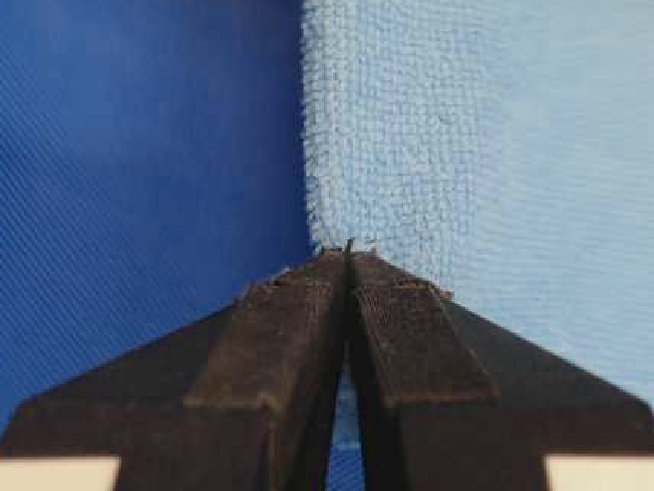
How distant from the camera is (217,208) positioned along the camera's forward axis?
21.5 cm

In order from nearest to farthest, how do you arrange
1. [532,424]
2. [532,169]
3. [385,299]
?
[532,424], [385,299], [532,169]

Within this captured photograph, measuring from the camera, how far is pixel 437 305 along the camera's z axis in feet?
0.421

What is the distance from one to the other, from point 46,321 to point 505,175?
0.339 ft

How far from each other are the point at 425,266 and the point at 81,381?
93mm

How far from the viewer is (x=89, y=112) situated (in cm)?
21.7

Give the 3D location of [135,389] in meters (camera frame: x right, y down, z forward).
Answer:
(-0.019, 0.014, 0.098)

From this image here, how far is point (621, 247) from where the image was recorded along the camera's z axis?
0.648 ft

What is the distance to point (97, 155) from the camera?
0.708 ft

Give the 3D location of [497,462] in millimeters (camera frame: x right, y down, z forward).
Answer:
(15, 20, 88)

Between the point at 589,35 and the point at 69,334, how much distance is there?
0.128 meters

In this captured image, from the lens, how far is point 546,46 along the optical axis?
0.650 feet

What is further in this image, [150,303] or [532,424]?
[150,303]

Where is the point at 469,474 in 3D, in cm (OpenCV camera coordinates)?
(1.3, 2.0, 8.6)

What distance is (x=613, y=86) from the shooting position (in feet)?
0.658

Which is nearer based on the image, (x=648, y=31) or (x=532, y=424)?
(x=532, y=424)

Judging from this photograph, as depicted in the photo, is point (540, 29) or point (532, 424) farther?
point (540, 29)

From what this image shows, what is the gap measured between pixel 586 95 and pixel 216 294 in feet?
0.293

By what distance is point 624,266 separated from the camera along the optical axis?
197 mm

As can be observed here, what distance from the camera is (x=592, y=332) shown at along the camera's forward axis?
19.5 cm

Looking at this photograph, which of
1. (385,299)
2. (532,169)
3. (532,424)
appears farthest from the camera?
(532,169)
